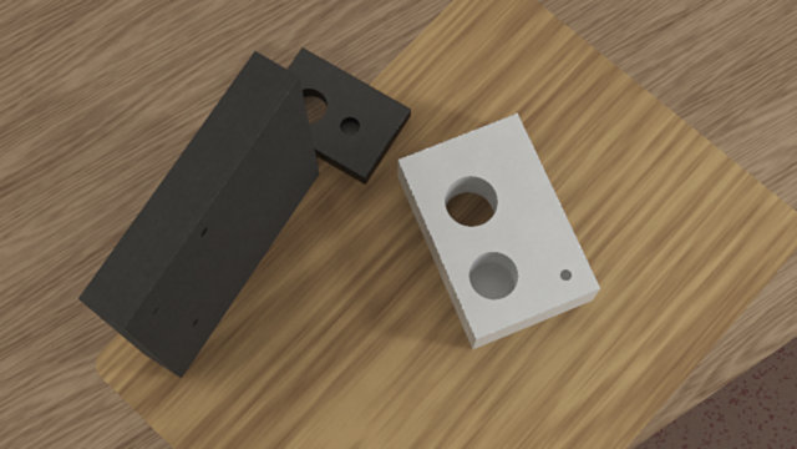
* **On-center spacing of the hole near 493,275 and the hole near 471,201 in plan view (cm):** 5.8
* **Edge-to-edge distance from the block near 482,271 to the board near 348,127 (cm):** 1.7
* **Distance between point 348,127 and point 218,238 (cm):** 19.0
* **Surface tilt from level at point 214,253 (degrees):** 90
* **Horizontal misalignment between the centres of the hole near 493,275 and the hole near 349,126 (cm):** 16.3
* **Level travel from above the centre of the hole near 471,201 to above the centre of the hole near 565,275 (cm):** 8.7
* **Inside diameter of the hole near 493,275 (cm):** 3.6
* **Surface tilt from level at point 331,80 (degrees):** 0
